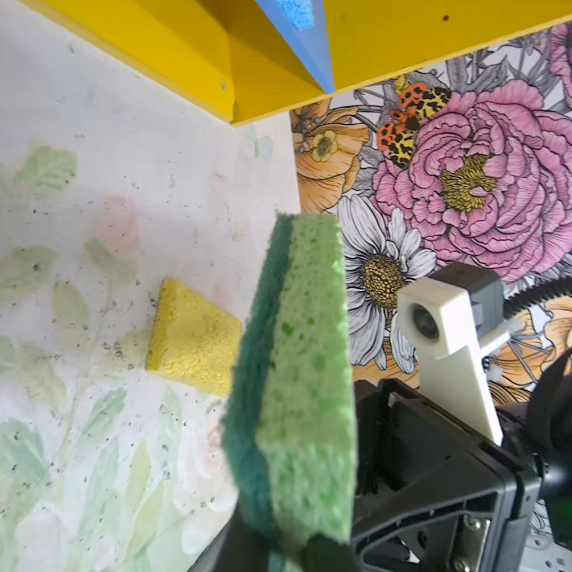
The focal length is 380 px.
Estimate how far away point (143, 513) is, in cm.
29.1
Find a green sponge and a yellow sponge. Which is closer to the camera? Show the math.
Green sponge: pixel (295, 488), depth ≈ 6.2 cm
Yellow sponge: pixel (196, 332), depth ≈ 35.6 cm
Comparison: 6.2 < 35.6
Closer to the camera: green sponge
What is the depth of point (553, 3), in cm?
36.2
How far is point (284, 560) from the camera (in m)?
0.065
